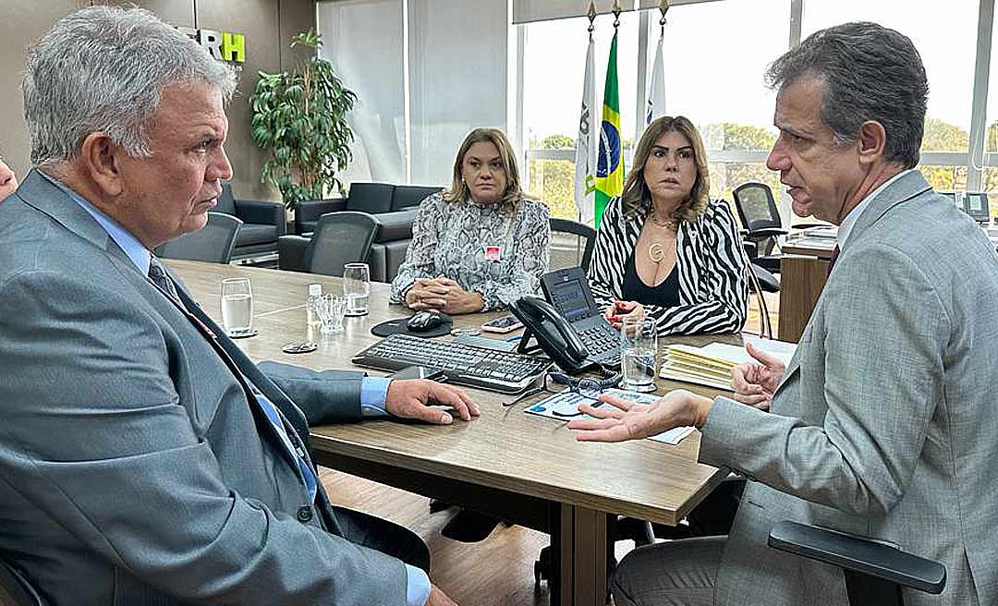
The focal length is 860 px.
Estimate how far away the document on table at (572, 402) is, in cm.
171.9
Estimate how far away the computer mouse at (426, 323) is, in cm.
236.3
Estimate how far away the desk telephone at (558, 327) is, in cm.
204.2
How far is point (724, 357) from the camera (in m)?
1.949
